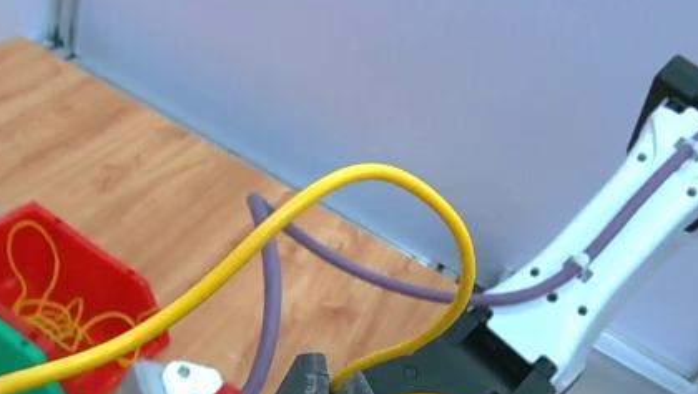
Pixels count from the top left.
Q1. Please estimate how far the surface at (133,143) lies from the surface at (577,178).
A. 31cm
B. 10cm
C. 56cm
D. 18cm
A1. C

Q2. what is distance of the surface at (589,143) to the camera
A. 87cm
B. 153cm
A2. A

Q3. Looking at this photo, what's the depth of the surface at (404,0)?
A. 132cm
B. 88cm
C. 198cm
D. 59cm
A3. B

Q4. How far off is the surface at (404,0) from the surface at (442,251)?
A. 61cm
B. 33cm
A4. B

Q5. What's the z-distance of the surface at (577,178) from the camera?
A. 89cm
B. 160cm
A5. A

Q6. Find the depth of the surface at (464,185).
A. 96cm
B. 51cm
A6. A

